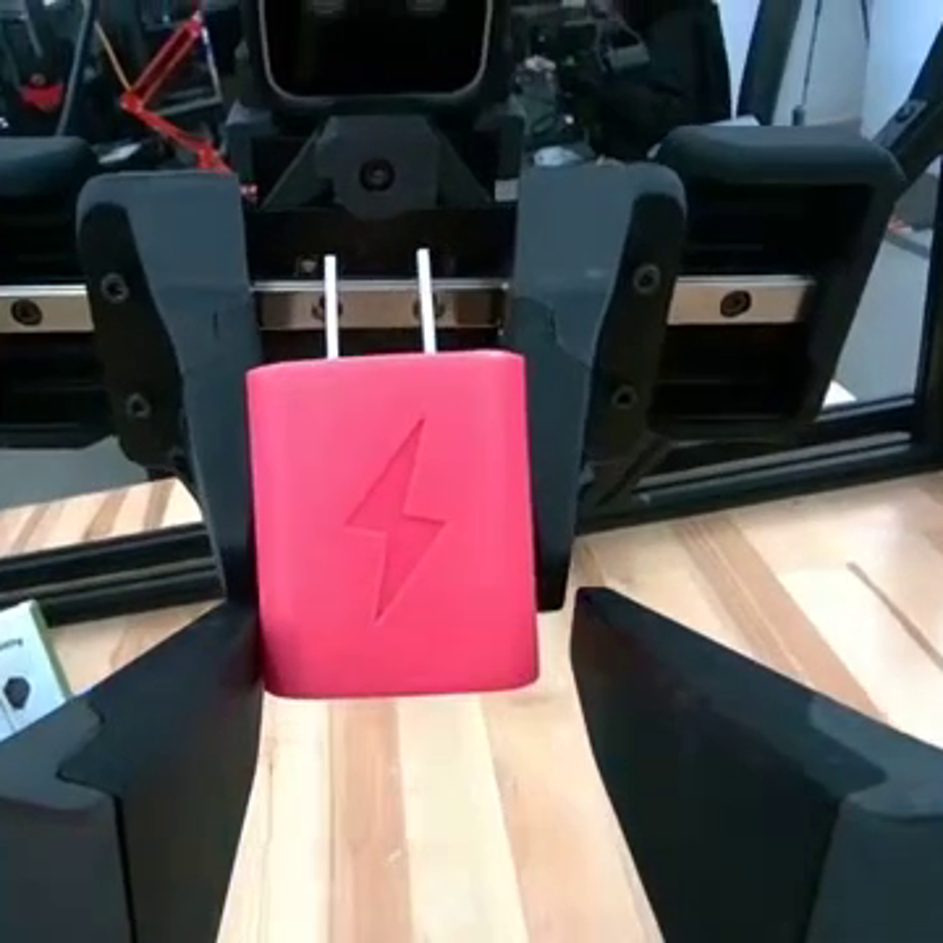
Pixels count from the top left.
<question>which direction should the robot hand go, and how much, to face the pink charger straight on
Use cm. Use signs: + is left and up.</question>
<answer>(0.5, 1.8)</answer>
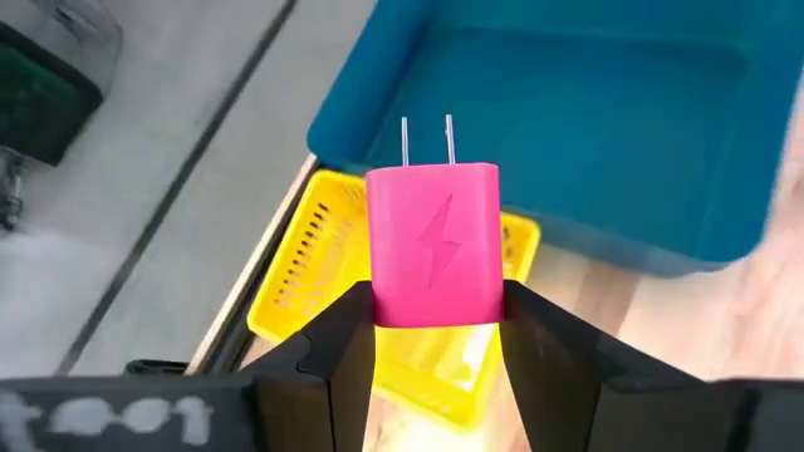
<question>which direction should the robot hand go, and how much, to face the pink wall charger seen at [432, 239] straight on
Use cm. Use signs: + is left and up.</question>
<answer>(0.3, 2.0)</answer>
